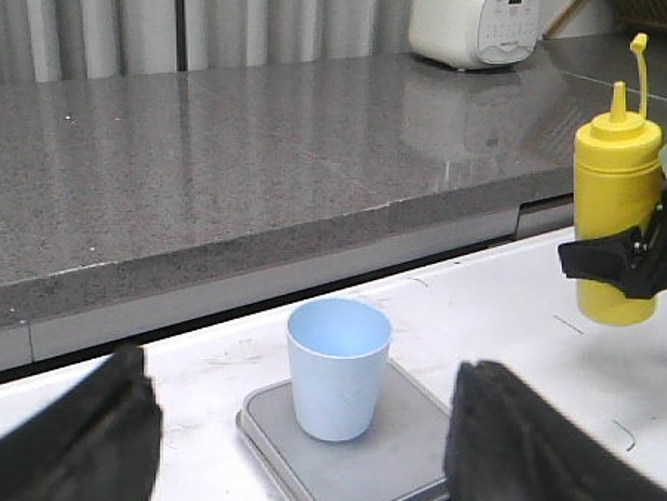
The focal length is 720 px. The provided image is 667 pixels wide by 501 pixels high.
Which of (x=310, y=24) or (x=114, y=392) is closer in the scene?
(x=114, y=392)

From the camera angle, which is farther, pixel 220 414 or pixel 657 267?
pixel 220 414

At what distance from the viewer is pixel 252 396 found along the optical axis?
0.574m

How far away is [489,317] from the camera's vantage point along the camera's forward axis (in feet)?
2.509

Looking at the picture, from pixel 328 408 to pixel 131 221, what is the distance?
0.309 metres

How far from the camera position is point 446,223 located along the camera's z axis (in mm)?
852

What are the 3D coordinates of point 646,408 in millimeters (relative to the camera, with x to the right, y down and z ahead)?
(272, 137, 644)

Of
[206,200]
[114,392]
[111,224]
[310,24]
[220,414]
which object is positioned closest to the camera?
[114,392]

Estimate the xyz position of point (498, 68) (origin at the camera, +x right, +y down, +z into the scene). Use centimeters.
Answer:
(31.6, -34.8, 139.6)

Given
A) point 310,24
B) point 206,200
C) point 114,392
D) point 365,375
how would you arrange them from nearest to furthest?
point 114,392, point 365,375, point 206,200, point 310,24

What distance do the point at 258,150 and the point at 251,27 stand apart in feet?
1.552

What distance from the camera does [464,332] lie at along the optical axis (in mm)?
736

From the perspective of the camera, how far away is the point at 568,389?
26.05 inches

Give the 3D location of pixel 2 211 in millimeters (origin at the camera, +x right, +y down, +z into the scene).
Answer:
(-327, -39, 715)

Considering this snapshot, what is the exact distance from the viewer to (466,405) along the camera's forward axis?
0.113m

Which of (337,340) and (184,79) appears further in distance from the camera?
(184,79)

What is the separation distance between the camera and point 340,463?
0.513 metres

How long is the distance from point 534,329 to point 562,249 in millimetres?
159

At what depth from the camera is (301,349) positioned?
1.608 feet

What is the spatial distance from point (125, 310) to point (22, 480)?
2.019 feet

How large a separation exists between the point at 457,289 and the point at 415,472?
0.335 meters

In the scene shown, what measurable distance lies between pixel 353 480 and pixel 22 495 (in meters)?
0.450

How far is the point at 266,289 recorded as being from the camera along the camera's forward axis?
0.751m
